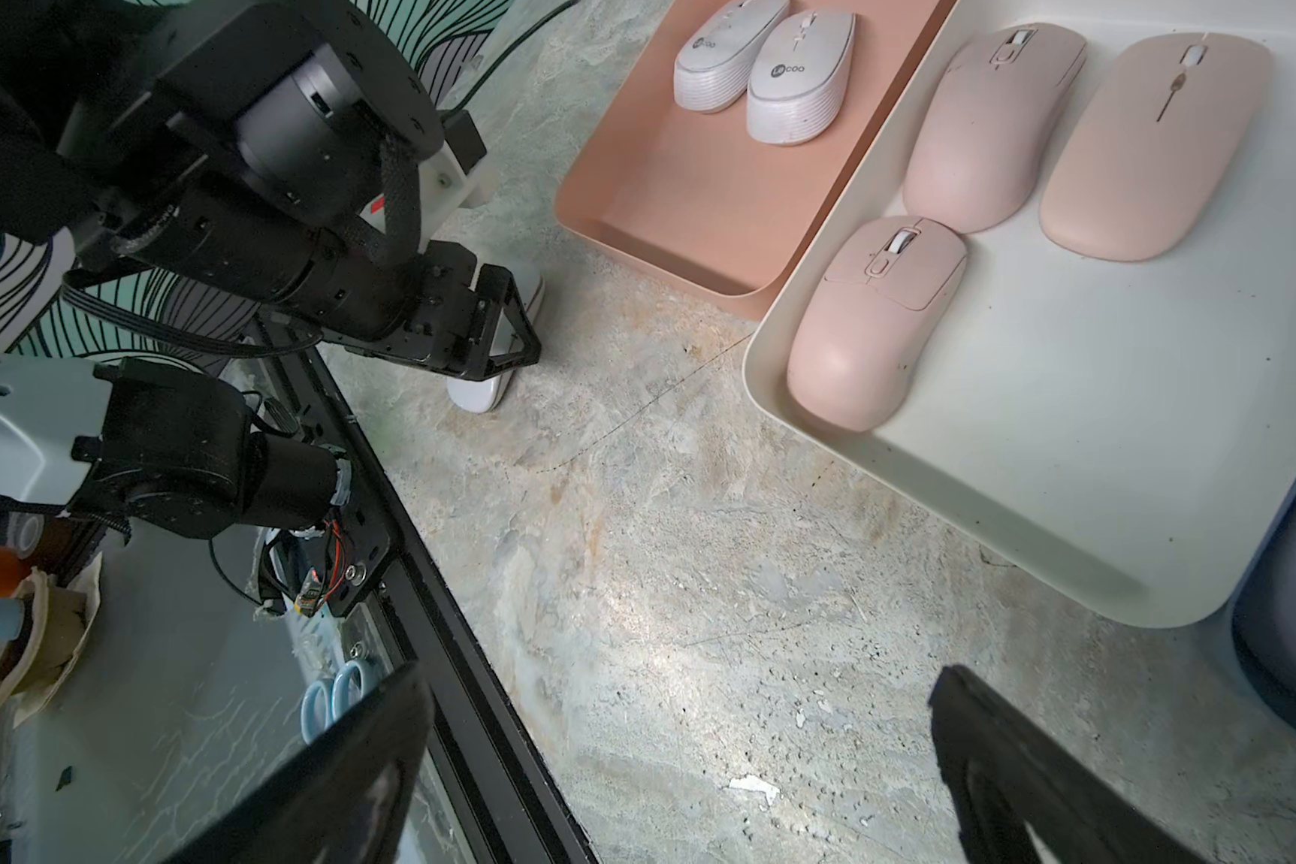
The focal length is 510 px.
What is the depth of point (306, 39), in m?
0.171
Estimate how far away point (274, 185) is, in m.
0.193
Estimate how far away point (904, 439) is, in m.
0.249
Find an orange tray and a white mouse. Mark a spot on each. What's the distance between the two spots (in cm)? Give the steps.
Orange tray: pixel (702, 204), depth ~ 34.8 cm
White mouse: pixel (803, 64), depth ~ 30.5 cm
Gap in the image plane ~ 8.5 cm
Depth gap = 34.8 - 30.5 = 4.3 cm
Distance = sqrt(gap in the image plane**2 + depth gap**2) = sqrt(8.5**2 + 4.3**2) = 9.5 cm
